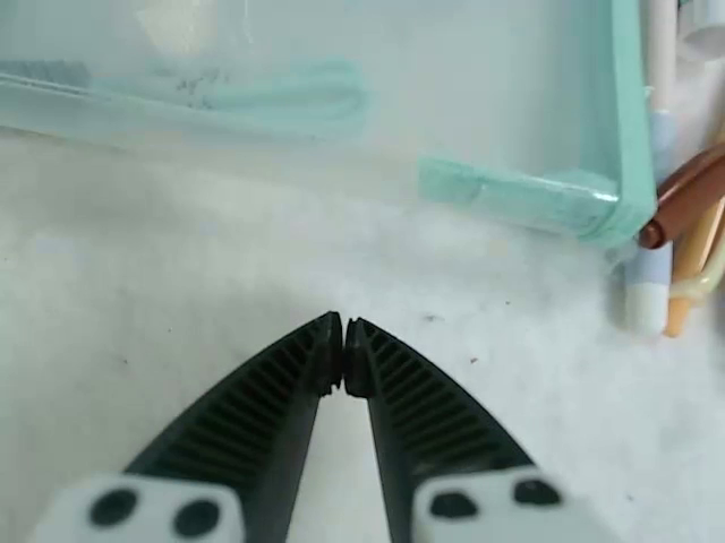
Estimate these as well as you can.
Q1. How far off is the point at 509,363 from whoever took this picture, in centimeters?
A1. 18.0 centimeters

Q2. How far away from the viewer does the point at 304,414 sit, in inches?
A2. 4.3 inches

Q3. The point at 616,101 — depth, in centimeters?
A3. 18.6 centimeters

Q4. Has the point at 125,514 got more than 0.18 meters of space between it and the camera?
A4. no

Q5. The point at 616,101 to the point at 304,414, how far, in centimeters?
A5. 15.8 centimeters

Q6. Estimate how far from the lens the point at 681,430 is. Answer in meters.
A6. 0.175 meters

